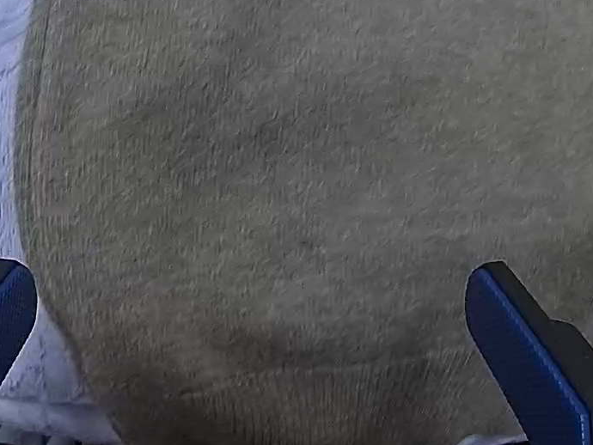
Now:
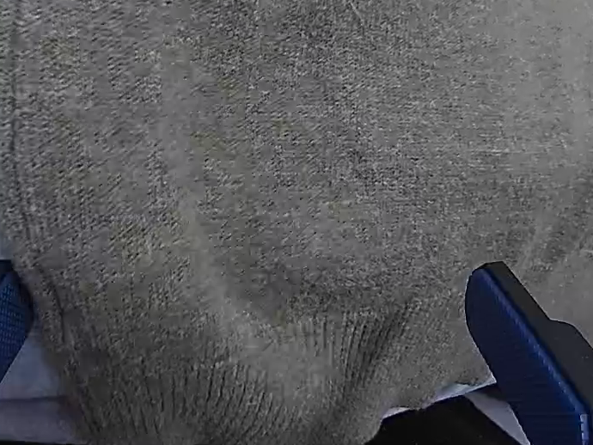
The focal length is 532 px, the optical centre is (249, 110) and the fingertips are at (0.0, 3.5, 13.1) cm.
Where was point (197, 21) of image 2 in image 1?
[160, 153]
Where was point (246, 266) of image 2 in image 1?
[212, 327]
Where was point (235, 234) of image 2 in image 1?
[202, 304]
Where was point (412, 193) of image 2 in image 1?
[378, 266]
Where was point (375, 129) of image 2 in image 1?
[322, 222]
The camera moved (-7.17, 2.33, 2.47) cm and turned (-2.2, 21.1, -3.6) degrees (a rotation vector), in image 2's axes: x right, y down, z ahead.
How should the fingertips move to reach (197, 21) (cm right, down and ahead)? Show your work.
In image 1: (160, 153)
Lens distortion: small
Corrected for the turn = (160, 153) rotated by (2.2, -21.1, 3.6) degrees = (-67, 124)
Shift in x = -67 - 197 = -264 px
Pixels from centre = -67 - 249 = -316 px
Depth = (focal length × move right - pixels from centre × move ahead) / shift = (532 × (-7.17) - (-316) × 2.47) / (-264) = (-3814.44 - (-780.52)) / (-264) = -3033.92 / (-264) = 11.5 cm
Right of the camera = (x - centre x) × depth / focal length = (197 - 249) × 11.5 / 532 = -1.1 cm
Down from the camera = (y - centre y) × depth / focal length = (21 - 110) × 11.5 / 532 = -1.9 cm
From the fingertips = (right, down, depth) - fingertips = (-1.1, -1.9, 11.5) - (0.0, 3.5, 13.1) = (-1.1, -5.4, -1.6) cm
Between the fingers? no
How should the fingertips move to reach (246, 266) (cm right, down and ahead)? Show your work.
In image 1: (212, 327)
Lens distortion: noticeable, but triangulation still works here
Corrected for the turn = (212, 327) rotated by (2.2, -21.1, 3.6) degrees = (-12, 315)
Shift in x = -12 - 246 = -258 px
Pixels from centre = -12 - 249 = -261 px
Depth = (focal length × move right - pixels from centre × move ahead) / shift = (532 × (-7.17) - (-261) × 2.47) / (-258) = (-3814.44 - (-644.67)) / (-258) = -3169.77 / (-258) = 12.3 cm
Right of the camera = (x - centre x) × depth / focal length = (246 - 249) × 12.3 / 532 = -0.1 cm
Down from the camera = (y - centre y) × depth / focal length = (266 - 110) × 12.3 / 532 = 3.6 cm
From the fingertips = (right, down, depth) - fingertips = (-0.1, 3.6, 12.3) - (0.0, 3.5, 13.1) = (-0.1, 0.1, -0.8) cm
Between the fingers? yes
